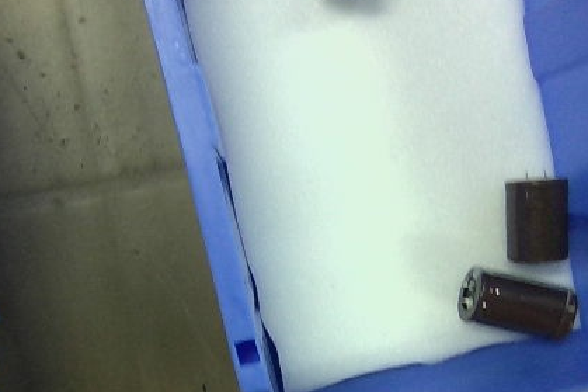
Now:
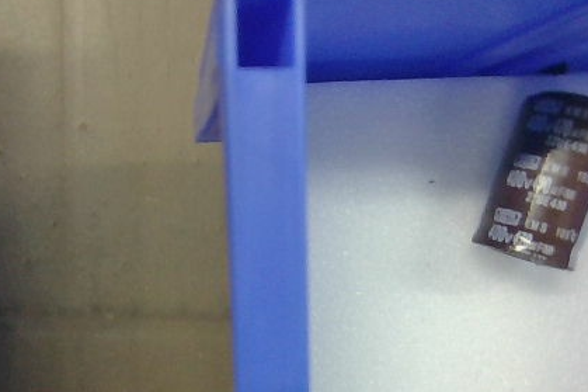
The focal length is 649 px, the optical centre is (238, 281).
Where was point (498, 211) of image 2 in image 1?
moved
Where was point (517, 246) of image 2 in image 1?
moved
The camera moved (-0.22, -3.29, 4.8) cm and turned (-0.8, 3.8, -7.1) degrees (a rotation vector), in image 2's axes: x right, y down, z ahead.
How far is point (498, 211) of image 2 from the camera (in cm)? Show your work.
In image 1: it moved, so can't triangulate
Depth by eye: about 25.6 cm
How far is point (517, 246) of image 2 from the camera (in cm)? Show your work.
In image 1: it moved, so can't triangulate
Depth by eye: about 24.9 cm
